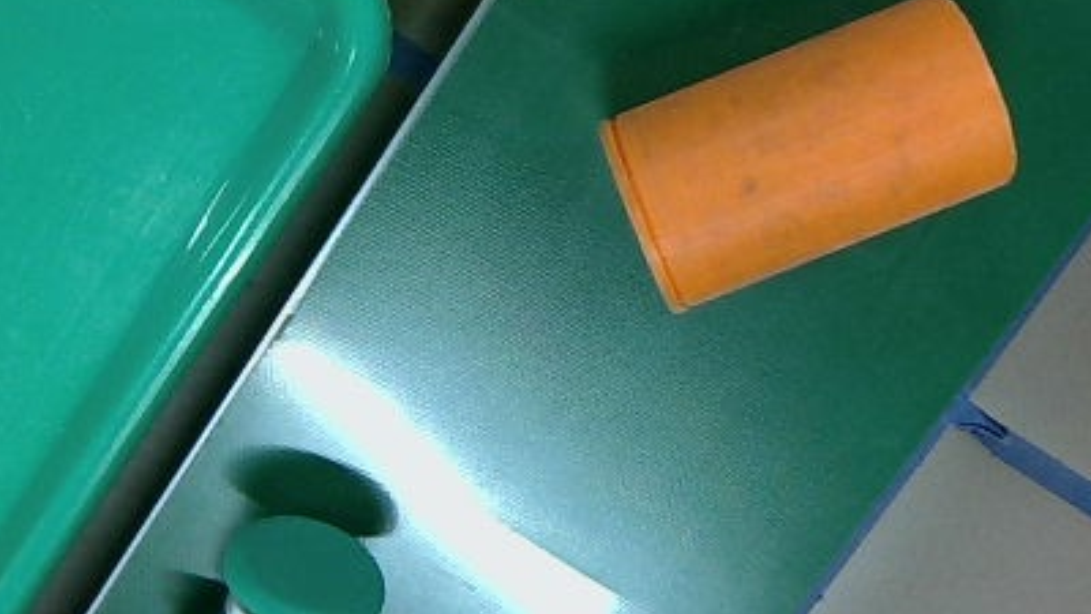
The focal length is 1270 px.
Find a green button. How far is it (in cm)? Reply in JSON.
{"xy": [298, 571], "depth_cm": 30.3}
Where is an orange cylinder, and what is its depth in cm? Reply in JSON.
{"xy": [860, 129], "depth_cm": 26.3}
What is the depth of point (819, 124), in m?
0.26
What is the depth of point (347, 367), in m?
0.30
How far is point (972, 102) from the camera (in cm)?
26.4
